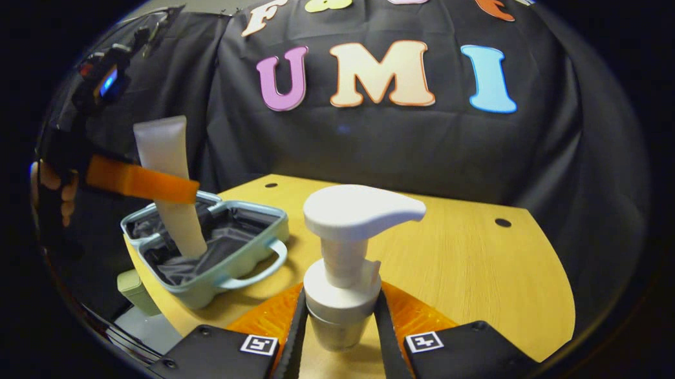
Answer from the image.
The estimated depth of pixel (346, 268) from the camera is 3.7 in.
The camera is separated from pixel (393, 177) by 29.5 in.
The direct distance between pixel (206, 132) and pixel (393, 177) works out to 41.3 in.
The image puts pixel (202, 269) at a depth of 12.9 in.
